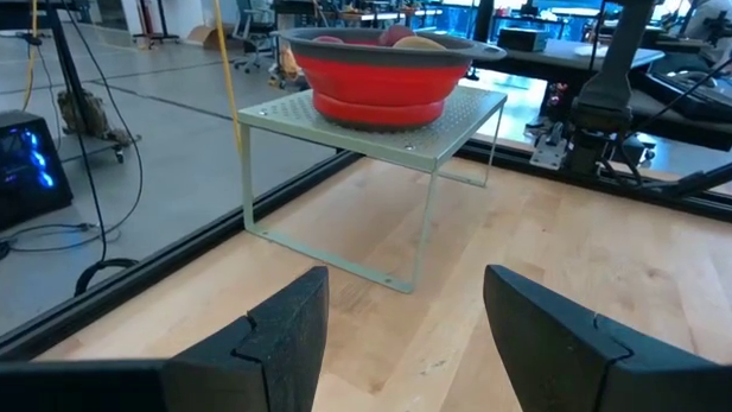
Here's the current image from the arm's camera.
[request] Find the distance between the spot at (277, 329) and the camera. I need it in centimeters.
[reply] 6.8 cm
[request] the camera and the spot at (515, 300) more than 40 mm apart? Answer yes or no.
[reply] Yes
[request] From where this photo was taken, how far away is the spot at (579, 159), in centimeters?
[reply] 65.9 cm
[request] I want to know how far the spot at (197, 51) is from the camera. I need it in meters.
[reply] 5.461 m
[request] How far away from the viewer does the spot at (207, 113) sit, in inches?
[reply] 145.4 in
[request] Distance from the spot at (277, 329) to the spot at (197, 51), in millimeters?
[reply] 6289 mm
